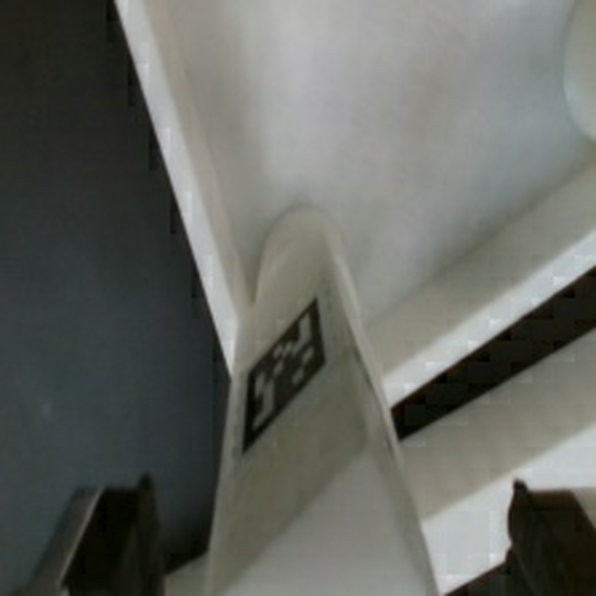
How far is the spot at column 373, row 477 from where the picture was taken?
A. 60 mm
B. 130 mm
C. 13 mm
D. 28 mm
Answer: A
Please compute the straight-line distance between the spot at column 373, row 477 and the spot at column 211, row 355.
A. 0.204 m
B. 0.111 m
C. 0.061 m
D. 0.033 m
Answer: B
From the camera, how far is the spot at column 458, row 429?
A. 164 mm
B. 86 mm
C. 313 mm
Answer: A
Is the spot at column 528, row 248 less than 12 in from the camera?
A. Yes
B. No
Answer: A
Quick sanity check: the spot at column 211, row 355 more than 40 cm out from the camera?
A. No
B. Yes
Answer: A
